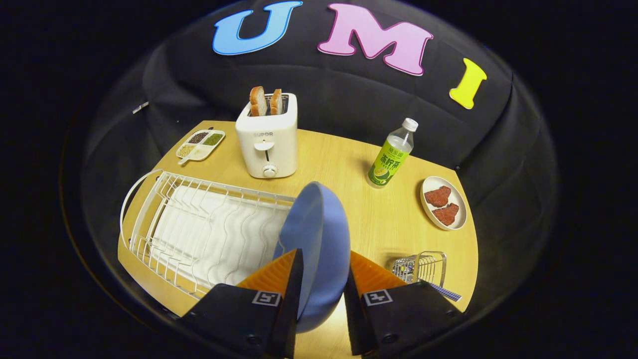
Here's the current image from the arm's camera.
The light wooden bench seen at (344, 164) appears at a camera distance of seventeen inches.
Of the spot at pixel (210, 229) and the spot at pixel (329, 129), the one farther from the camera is the spot at pixel (329, 129).
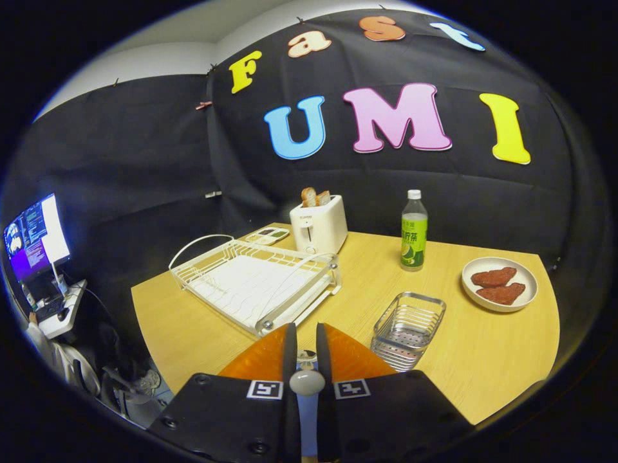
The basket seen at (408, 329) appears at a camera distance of eleven inches.
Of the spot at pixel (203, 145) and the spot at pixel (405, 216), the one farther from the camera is the spot at pixel (203, 145).
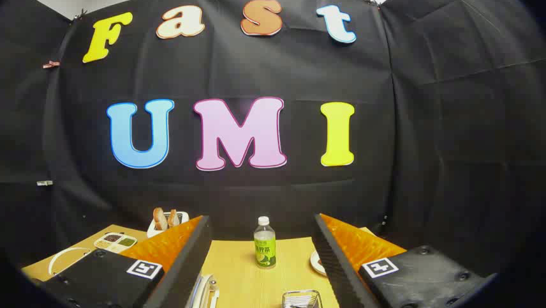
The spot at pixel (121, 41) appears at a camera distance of twenty-five inches.
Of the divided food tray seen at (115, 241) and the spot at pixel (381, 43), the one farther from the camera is the spot at pixel (381, 43).
